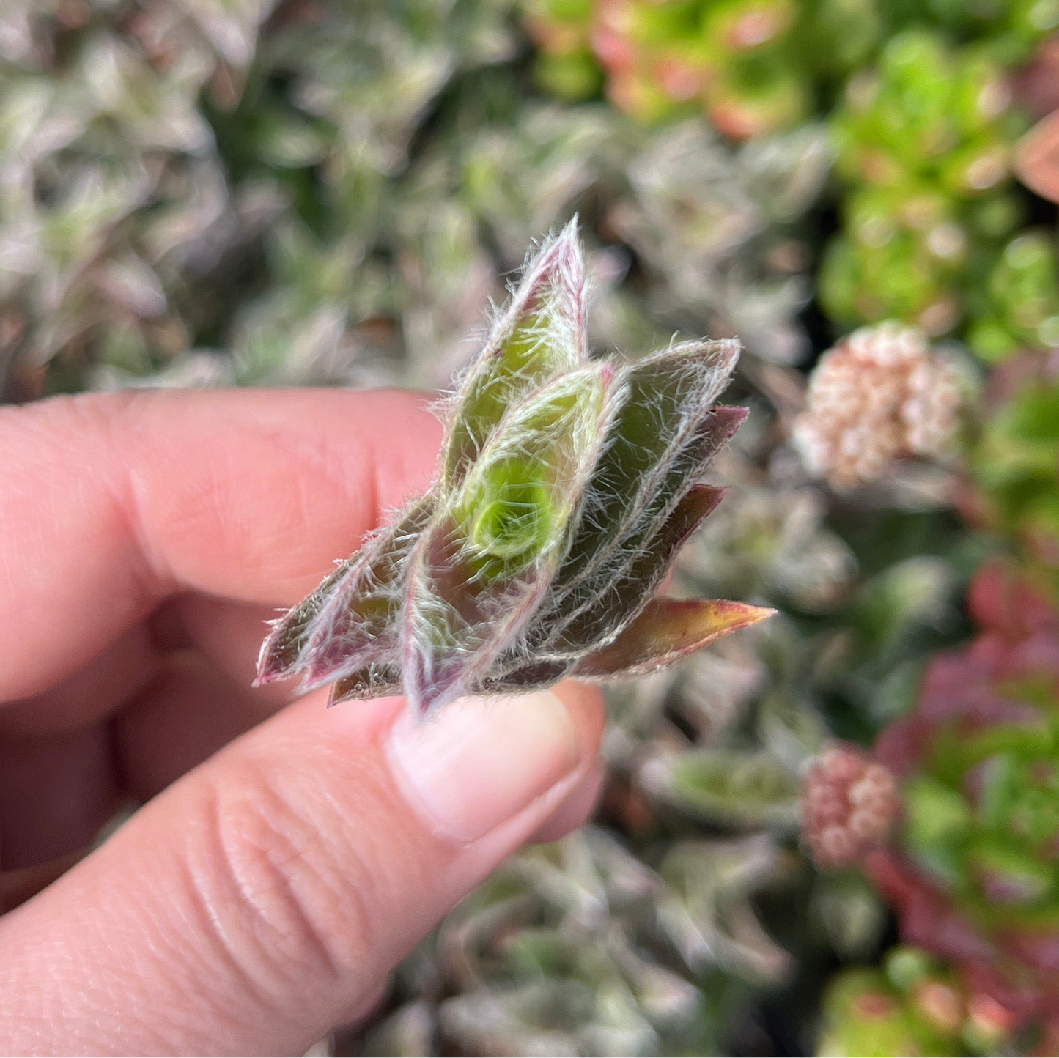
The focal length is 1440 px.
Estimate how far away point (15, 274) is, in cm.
20.5
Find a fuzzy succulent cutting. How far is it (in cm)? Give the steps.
Pixel: (534, 519)
Endpoints: (369, 697), (703, 341)
Apparent size = √((703 − 369)² + (697 − 341)²) = 488 px
Real size ≈ 3.5 cm
Depth = focal length × real size ÷ apparent size = 1440 × 3.5 ÷ 488 = 10.3 cm
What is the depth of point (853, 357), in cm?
18.5
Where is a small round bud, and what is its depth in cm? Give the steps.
Pixel: (846, 806)
Endpoints: (835, 867), (856, 748)
Apparent size = √((856 − 835)² + (867 − 748)²) = 121 px
Real size ≈ 1.5 cm
Depth = focal length × real size ÷ apparent size = 1440 × 1.5 ÷ 121 = 17.9 cm
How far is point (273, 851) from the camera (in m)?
0.133
